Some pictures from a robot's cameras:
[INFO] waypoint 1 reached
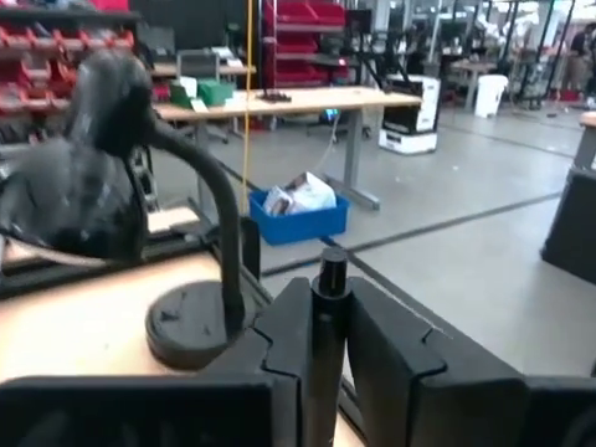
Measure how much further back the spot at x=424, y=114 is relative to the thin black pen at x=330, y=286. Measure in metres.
About 3.96 metres
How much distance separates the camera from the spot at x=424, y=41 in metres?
About 4.36 metres
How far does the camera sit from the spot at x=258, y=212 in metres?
About 2.42 metres
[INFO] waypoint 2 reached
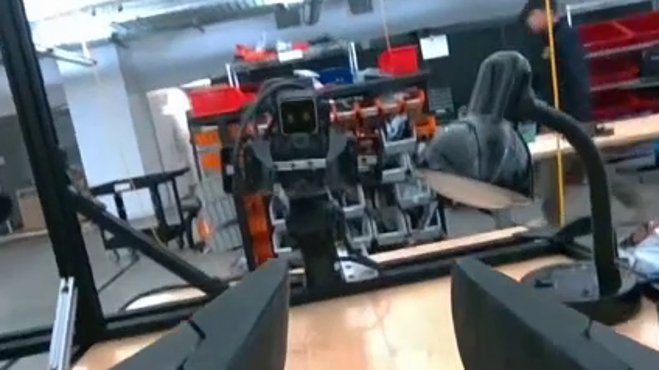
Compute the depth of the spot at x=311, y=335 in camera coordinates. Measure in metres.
About 0.64 metres
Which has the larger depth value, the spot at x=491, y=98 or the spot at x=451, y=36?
The spot at x=451, y=36
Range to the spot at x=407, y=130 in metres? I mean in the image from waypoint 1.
About 4.13 metres
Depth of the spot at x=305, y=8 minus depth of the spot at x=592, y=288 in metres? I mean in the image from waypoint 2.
About 4.51 metres
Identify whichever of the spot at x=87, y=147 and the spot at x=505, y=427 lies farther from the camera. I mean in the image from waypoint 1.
The spot at x=87, y=147
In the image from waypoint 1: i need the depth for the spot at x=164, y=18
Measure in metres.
About 4.17 metres
